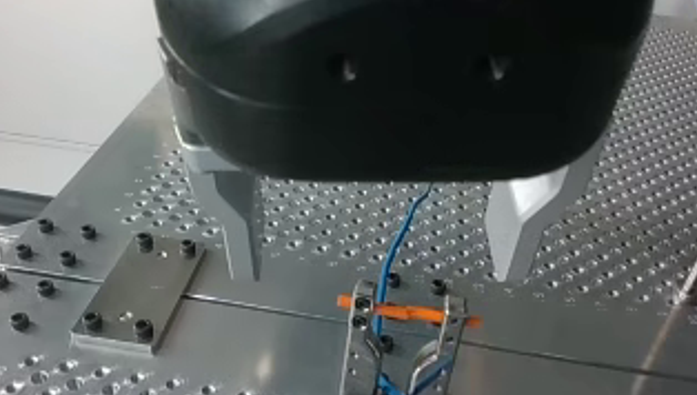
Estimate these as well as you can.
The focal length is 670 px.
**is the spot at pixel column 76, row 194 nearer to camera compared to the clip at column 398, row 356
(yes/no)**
No.

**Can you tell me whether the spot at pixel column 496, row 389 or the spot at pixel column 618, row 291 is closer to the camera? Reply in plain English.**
The spot at pixel column 496, row 389 is closest.

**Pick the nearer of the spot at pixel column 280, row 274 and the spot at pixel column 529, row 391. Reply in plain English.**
The spot at pixel column 529, row 391 is closest.

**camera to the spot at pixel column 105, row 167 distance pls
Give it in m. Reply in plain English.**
The spot at pixel column 105, row 167 sits about 0.535 m away.

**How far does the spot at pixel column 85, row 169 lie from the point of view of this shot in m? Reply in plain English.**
Roughly 0.528 m.

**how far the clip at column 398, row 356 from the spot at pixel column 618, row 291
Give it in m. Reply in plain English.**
It's about 0.171 m.

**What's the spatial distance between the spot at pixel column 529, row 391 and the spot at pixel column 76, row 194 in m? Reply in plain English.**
That's roughly 0.347 m.

